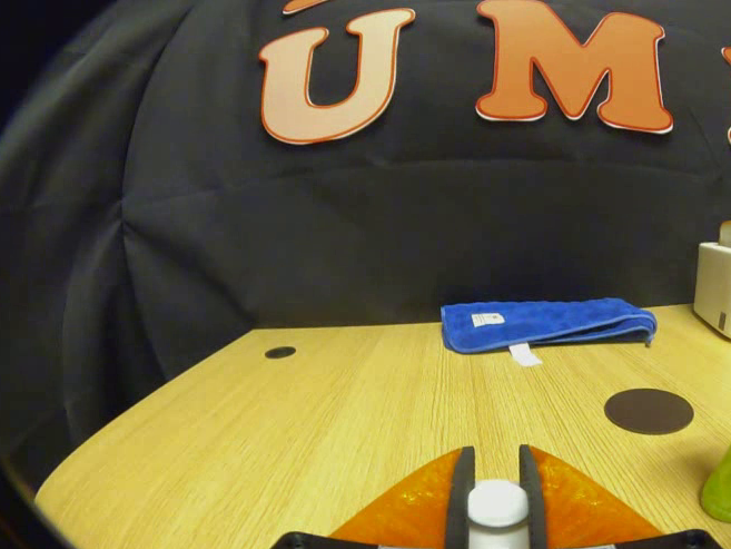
From the camera's point of view, is the point at <634, 360> more than 60 centimeters away?
A: Yes
B: No
Answer: B
Taking depth into account, what's the distance between the point at <634, 360> and the point at <327, 264>?
A: 57.4 centimeters
B: 106.0 centimeters
Answer: A
If you stretched a string from the point at <288, 339> straight to the point at <642, 124>, how long would it be?
A: 33.8 centimeters
B: 52.6 centimeters
C: 82.0 centimeters
Answer: C
How far away does the point at <327, 264> sit from the point where this was shot?
A: 70.4 centimeters
B: 142.6 centimeters
Answer: A
Estimate how far from the lens the point at <288, 339> is.
A: 21.9 centimeters
B: 39.4 centimeters
C: 70.8 centimeters
Answer: C
What margin of depth does the point at <642, 124> have over the point at <702, 435>?
A: 11.8 centimeters
B: 25.8 centimeters
C: 8.0 centimeters
D: 17.5 centimeters
Answer: B
How far back from the lens is the point at <519, 52>?
A: 81.0 centimeters
B: 49.0 centimeters
C: 29.6 centimeters
Answer: B
